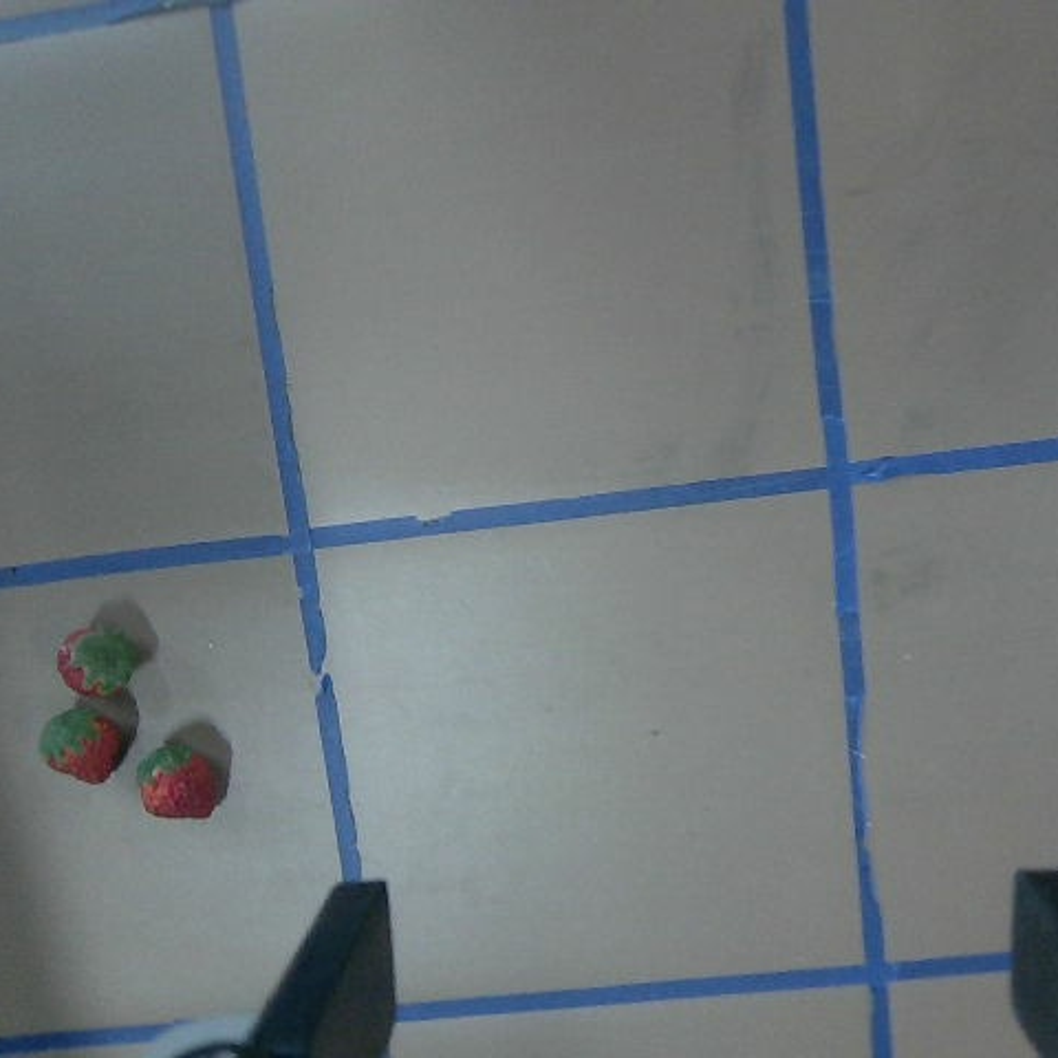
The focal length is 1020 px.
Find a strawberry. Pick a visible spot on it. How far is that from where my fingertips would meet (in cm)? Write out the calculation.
Where the fingertips would meet: at (695, 901), depth ≈ 16.0 cm
Strawberry: at (82, 748), depth ≈ 45.5 cm
Forward = object depth - fingertip depth = 45.5 - 16.0 = 29.5 cm
Right of the fingertips ≈ -25.0 cm
Down from the fingertips ≈ 3.8 cm
Straight-line distance = sqrt(forward^2 + right^2 + down^2) = sqrt(29.5^2 + (-25.0)^2 + 3.8^2) = 38.9 cm
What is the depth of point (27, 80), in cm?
43.9
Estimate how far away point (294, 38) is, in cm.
43.2
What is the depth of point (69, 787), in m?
0.49
